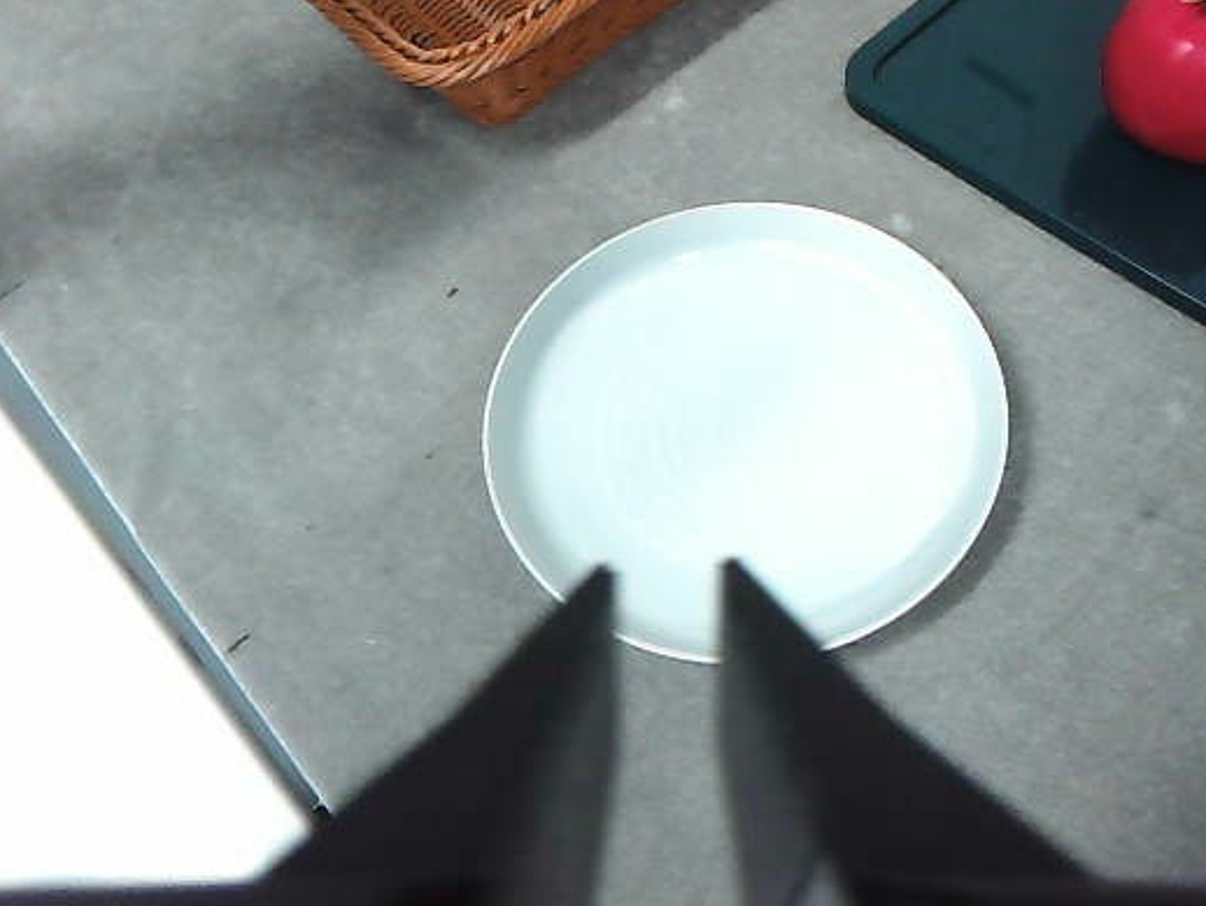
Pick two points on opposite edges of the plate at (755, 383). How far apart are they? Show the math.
Physical size ≈ 18.5 cm
Opposite edges: (484, 459), (1004, 399)
Size in pixels = √((1004 − 484)² + (459 − 399)²) = 523 px
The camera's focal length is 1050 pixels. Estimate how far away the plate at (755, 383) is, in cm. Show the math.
Distance = focal length × physical size ÷ size in pixels = 1050 × 18.5 ÷ 523 = 37.1 cm
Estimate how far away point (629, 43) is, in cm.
51.2
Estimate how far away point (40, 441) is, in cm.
43.7
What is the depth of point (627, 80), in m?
0.50
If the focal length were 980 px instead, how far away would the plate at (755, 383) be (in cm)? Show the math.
Distance = focal length × physical size ÷ size in pixels = 980 × 18.5 ÷ 523 = 34.7 cm
